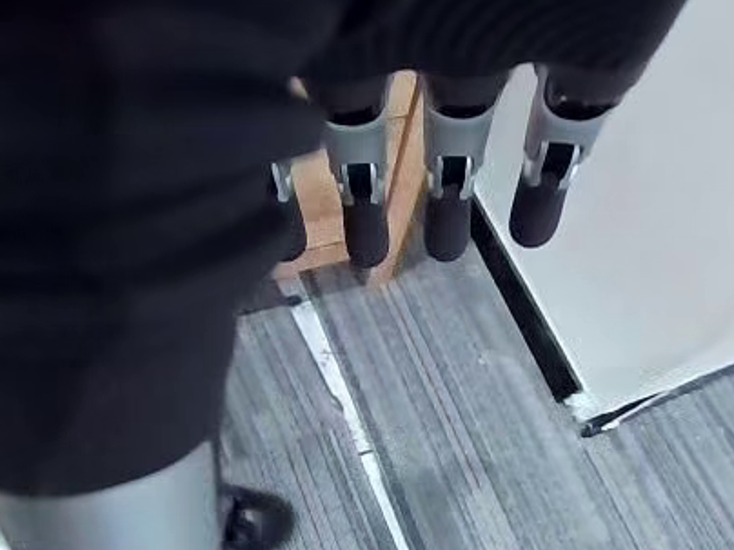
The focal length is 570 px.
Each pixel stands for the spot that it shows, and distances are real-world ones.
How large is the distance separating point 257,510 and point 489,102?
0.473 metres

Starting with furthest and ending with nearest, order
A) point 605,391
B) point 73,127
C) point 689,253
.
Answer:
point 605,391 → point 689,253 → point 73,127

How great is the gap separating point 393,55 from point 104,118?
0.039 m

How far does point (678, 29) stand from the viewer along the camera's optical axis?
50.0cm

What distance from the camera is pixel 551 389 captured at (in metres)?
0.731

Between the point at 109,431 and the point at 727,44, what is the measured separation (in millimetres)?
537

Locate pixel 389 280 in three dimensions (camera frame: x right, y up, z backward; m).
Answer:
(0.031, -0.009, -0.789)

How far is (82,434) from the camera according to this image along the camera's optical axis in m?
0.075

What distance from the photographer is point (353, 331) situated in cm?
73.8

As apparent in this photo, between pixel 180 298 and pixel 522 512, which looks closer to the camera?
pixel 180 298

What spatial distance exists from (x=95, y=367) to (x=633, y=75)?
9.0 centimetres

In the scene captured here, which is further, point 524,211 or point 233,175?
point 524,211

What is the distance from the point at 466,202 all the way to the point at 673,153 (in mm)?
435

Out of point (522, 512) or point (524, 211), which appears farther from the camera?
point (522, 512)

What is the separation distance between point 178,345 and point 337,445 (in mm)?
612

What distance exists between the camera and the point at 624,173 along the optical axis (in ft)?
1.938

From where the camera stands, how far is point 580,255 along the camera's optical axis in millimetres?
689

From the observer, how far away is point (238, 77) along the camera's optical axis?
0.194 ft

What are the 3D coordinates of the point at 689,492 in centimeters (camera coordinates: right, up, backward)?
(40.2, -27.0, -67.5)

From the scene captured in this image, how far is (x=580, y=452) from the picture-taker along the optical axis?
0.686 metres

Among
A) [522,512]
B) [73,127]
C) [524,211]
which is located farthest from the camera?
[522,512]

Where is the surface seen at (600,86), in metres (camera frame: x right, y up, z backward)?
(0.042, 0.033, -0.110)

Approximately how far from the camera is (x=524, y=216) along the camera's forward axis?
0.166 m
